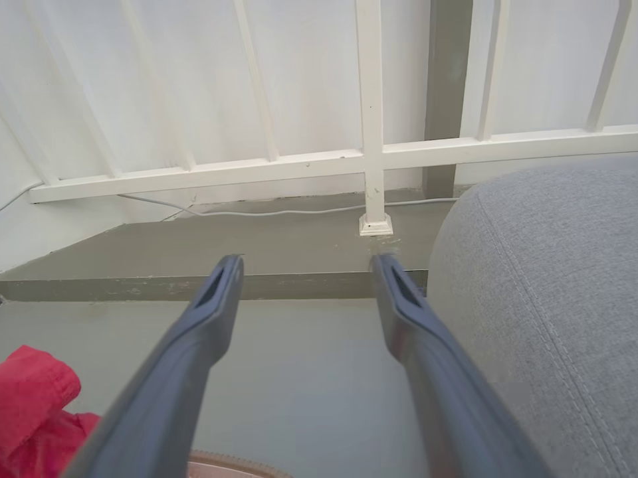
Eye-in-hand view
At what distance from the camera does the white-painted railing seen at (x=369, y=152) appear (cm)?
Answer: Around 63.5 cm
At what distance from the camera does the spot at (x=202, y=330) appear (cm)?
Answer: Around 7.8 cm
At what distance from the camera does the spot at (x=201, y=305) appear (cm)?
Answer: Around 8.5 cm
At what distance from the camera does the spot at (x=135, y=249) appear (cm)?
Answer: Around 81.4 cm
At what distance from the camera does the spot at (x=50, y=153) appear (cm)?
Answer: Around 75.0 cm
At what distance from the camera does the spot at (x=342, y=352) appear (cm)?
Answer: Around 58.4 cm
